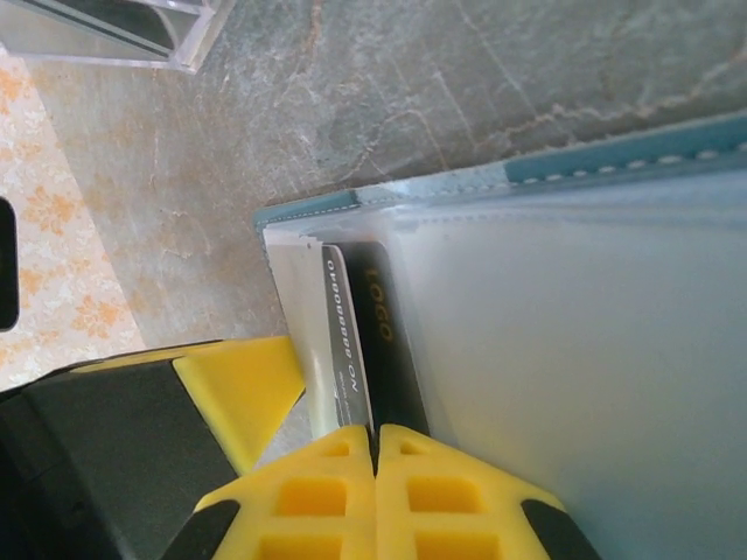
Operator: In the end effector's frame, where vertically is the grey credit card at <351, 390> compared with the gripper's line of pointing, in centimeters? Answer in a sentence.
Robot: According to the wrist camera, the grey credit card at <351, 390> sits relative to the claw's center line at 0.4 centimetres up.
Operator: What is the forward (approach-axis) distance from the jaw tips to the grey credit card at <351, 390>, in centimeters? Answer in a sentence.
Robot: Depth-wise, along the approach, the grey credit card at <351, 390> lies in front of the fingers by 1.3 centimetres.
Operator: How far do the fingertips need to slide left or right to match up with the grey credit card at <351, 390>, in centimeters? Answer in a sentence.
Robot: Taken left-right from the claw, the grey credit card at <351, 390> is located 0.6 centimetres to the left.
